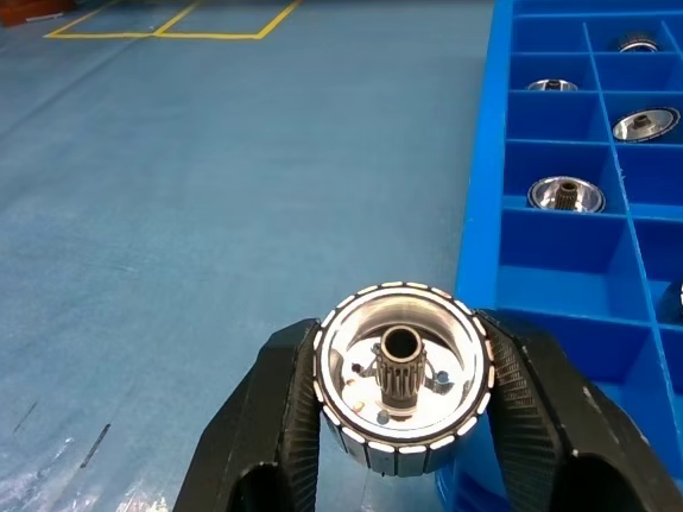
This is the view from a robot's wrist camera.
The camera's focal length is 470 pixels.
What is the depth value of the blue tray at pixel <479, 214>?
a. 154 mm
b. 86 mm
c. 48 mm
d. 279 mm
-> a
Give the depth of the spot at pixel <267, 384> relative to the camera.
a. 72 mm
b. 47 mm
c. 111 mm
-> a
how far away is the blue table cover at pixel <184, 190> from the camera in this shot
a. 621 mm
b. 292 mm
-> b
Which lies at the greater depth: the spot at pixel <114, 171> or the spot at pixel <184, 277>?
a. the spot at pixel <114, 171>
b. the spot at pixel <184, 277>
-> a
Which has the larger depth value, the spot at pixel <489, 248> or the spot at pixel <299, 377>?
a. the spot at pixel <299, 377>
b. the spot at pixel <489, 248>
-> b
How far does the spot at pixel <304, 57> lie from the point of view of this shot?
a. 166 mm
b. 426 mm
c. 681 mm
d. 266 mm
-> b
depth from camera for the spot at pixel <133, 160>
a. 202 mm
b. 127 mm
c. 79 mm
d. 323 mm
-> d
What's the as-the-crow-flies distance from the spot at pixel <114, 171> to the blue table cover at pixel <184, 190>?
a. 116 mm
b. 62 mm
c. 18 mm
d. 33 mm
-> b
